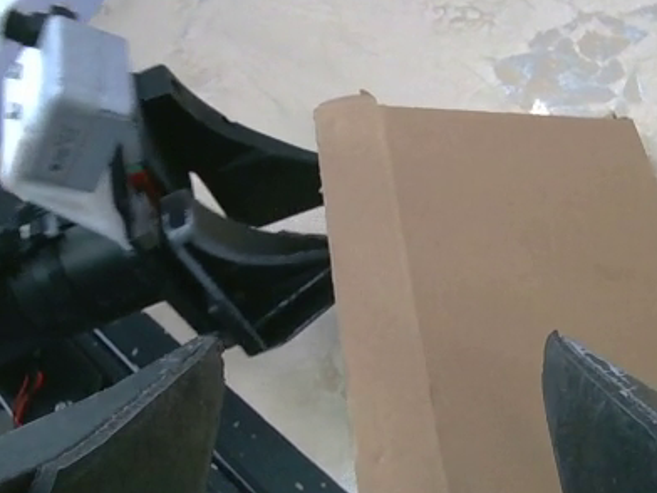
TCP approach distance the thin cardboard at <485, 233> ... 0.106 m
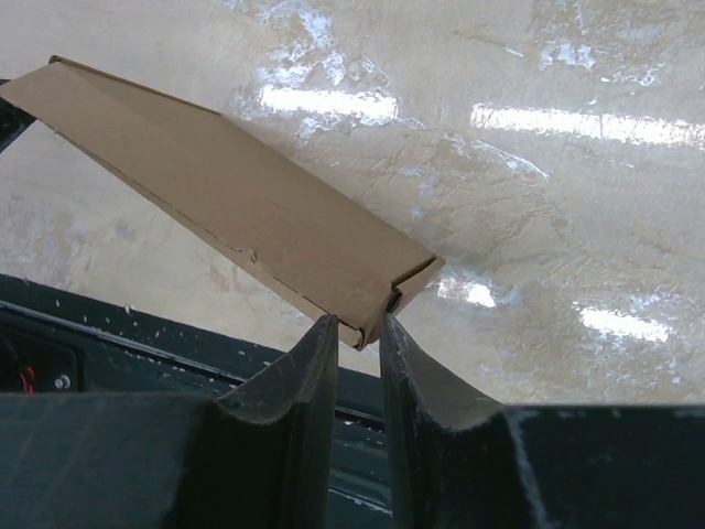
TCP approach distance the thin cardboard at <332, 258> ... 0.037 m
